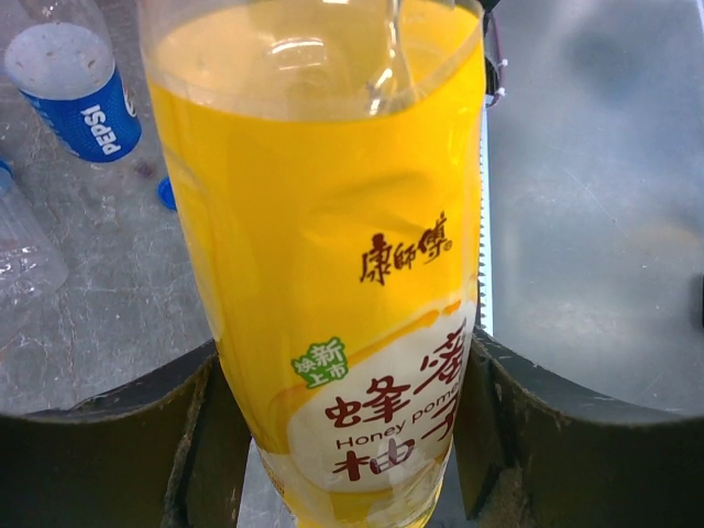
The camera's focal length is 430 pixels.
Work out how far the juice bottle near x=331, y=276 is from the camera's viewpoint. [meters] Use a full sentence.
The distance from the camera to the juice bottle near x=331, y=276 is 0.067 m.
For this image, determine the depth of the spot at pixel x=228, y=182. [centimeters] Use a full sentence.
From the lens, the spot at pixel x=228, y=182 is about 6.6 cm away.
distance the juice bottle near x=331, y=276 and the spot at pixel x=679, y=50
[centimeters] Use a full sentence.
The real-world distance between the juice bottle near x=331, y=276 and the spot at pixel x=679, y=50 is approximately 81.5 cm.
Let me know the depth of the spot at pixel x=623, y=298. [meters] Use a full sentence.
Looking through the camera, the spot at pixel x=623, y=298 is about 0.486 m away.
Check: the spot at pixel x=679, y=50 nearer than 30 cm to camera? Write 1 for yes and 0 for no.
0
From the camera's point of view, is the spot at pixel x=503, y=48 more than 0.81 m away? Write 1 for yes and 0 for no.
0
